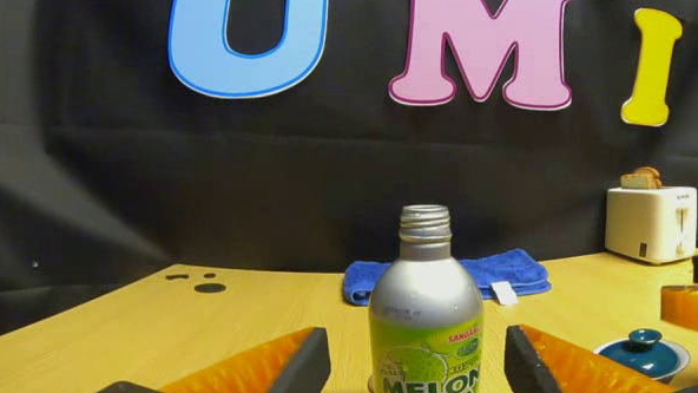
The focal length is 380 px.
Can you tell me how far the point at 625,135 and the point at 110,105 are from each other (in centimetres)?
105.5

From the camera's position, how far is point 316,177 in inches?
24.90

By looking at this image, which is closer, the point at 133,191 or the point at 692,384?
the point at 692,384

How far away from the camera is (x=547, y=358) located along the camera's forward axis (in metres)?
0.11

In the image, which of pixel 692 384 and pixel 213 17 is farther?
pixel 213 17

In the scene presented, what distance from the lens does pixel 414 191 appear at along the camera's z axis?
644 millimetres

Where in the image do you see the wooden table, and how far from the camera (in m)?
(139, 340), 0.355 m

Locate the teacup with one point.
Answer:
[643, 352]

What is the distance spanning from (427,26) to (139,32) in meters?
0.53

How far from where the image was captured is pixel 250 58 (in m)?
0.57

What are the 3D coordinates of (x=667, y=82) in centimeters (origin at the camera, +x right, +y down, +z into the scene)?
(75.3, -30.1, 63.7)

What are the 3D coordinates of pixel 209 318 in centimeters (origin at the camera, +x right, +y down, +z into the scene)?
(-18.8, 17.9, 45.1)

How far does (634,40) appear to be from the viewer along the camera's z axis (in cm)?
59.8

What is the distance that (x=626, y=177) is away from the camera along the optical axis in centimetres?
68.5

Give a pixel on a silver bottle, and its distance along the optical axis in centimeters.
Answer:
[426,340], 16.6 centimeters

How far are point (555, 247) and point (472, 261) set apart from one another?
0.22m

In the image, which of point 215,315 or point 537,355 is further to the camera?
point 215,315

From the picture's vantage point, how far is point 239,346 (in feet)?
1.24

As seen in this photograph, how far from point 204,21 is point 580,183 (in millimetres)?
801

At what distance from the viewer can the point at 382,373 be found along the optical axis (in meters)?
0.18
